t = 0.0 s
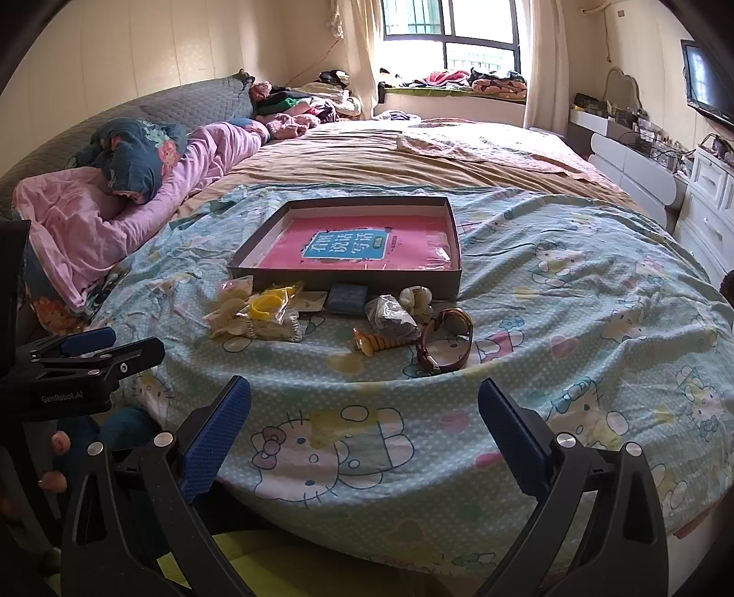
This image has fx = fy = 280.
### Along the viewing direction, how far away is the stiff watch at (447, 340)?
276 mm

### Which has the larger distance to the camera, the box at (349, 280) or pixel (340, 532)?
The box at (349, 280)

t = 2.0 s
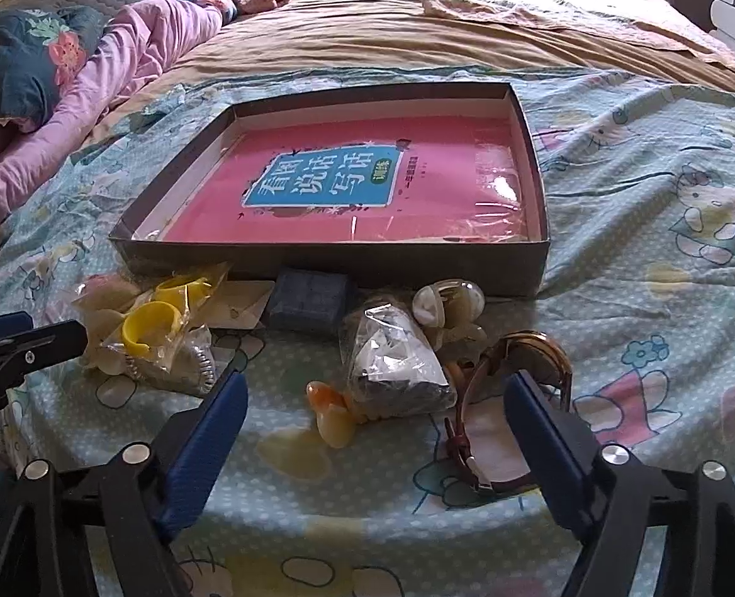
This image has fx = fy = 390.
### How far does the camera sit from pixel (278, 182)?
307 mm

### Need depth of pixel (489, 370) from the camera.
176 mm

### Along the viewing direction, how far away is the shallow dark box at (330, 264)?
210 mm

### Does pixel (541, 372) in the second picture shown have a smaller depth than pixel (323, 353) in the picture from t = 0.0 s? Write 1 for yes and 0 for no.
1

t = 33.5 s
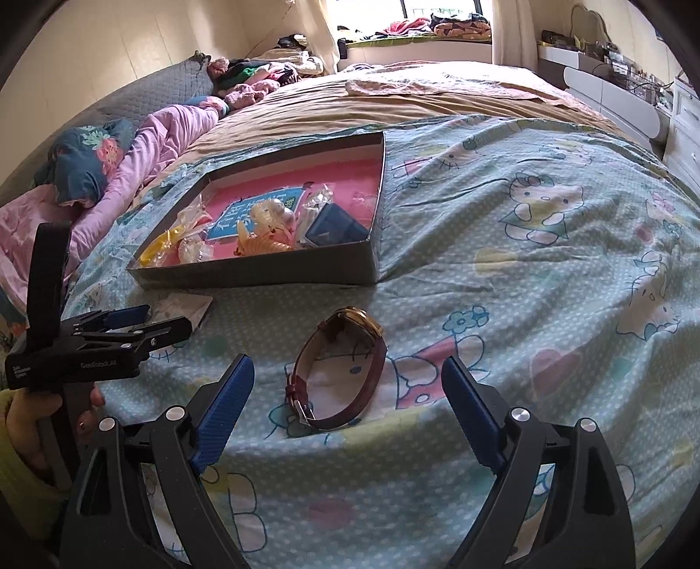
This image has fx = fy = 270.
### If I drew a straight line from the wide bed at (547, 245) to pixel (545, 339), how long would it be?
93 mm

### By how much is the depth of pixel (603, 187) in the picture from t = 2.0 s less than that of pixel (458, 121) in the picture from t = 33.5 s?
110 mm

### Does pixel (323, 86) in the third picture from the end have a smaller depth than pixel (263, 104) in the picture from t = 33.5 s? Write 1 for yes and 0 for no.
0

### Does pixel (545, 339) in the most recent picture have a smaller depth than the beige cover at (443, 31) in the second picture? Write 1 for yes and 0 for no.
1

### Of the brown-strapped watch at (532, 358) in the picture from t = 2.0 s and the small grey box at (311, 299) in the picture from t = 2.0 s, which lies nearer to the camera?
The brown-strapped watch

